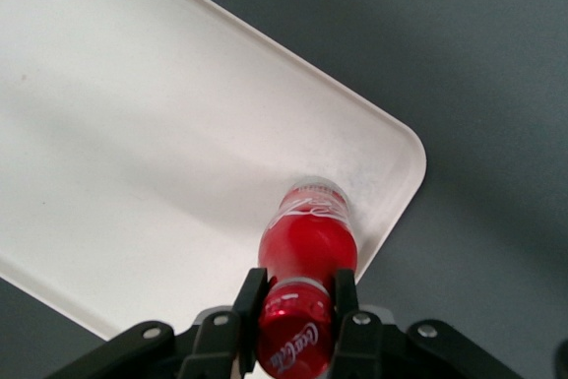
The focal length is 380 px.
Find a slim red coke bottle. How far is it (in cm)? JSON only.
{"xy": [307, 242], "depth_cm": 17.3}
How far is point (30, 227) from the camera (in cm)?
30.0
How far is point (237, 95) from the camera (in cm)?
30.4
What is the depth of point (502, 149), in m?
0.315
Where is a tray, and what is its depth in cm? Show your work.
Location: (160, 125)
Opposite edges: (51, 306), (235, 17)
Size in pixels = sqrt((235 - 51)**2 + (306 - 17)**2) = 343 px
Actual size ~ 27.5 cm
Depth = focal length * actual size / size in pixels = 380 * 27.5 / 343 = 30.5 cm
